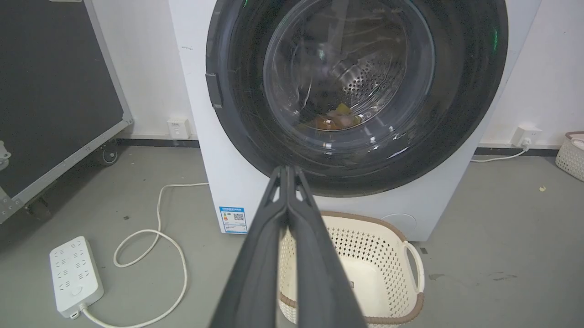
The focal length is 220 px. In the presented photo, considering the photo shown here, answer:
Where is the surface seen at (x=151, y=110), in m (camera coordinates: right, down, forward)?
(-0.680, -0.233, 1.074)

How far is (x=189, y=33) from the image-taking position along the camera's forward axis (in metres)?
0.380

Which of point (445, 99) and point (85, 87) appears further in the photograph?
point (85, 87)

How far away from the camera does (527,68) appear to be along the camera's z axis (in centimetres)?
85.9

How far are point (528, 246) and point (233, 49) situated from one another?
3.242ft

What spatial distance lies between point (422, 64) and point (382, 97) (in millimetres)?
88

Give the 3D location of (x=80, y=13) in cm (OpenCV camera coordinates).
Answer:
(-78.7, -54.4, 77.7)

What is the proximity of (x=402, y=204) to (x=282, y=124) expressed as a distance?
0.365 metres

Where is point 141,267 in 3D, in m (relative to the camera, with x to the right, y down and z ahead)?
(-0.422, 0.306, 0.613)

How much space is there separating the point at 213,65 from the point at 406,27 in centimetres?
33.2

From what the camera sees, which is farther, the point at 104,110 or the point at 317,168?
the point at 104,110

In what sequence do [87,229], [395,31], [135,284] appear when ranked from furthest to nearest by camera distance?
[87,229], [135,284], [395,31]

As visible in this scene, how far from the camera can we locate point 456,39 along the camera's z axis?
13.34 inches

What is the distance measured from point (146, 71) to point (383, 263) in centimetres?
116.3

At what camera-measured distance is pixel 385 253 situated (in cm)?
56.1

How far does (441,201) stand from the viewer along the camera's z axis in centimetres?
55.2

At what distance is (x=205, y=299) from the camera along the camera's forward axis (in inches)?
21.27

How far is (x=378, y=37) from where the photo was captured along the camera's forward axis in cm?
38.9

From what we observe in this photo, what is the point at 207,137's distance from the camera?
49.0 centimetres

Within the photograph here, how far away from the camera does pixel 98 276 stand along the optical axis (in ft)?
1.899

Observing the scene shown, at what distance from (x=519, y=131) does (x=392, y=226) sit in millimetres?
1001

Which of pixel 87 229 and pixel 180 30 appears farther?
pixel 87 229

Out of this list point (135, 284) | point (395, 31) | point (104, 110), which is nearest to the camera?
point (395, 31)
